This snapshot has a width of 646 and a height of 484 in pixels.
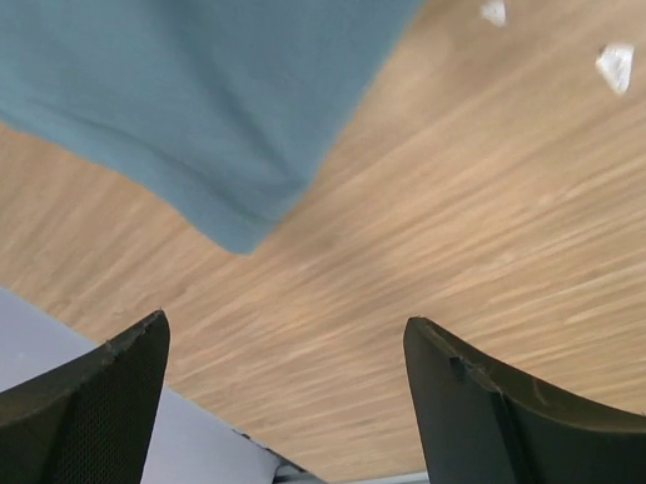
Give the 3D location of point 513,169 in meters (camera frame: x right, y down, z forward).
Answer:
(0.071, -0.027, 0.186)

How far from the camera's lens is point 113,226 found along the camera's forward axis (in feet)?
0.841

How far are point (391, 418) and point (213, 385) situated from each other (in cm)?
13.1

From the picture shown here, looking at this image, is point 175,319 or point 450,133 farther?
point 175,319

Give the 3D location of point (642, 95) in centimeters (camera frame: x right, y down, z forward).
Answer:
(10.0, -4.6, 15.9)

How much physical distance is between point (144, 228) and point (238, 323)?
8.2 centimetres

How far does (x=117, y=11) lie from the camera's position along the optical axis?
17.3 cm

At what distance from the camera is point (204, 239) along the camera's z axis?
0.248 metres

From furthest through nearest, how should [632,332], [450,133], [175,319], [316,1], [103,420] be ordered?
1. [175,319]
2. [632,332]
3. [450,133]
4. [316,1]
5. [103,420]

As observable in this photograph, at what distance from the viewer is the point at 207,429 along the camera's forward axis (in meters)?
0.461

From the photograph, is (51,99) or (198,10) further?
(51,99)

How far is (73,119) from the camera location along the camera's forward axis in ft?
0.646

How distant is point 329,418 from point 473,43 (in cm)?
27.7

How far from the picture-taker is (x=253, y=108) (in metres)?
0.189

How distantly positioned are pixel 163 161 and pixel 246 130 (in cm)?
4.4

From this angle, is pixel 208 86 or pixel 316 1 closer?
pixel 316 1

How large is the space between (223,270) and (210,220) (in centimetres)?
3.8

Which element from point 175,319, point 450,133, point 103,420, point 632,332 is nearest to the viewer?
point 103,420

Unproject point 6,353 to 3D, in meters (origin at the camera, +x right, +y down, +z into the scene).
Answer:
(-0.246, 0.086, 0.365)

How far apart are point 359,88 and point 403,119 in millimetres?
20

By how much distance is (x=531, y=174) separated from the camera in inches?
7.31

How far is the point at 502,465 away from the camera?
82 millimetres

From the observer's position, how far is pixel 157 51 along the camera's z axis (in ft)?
0.593
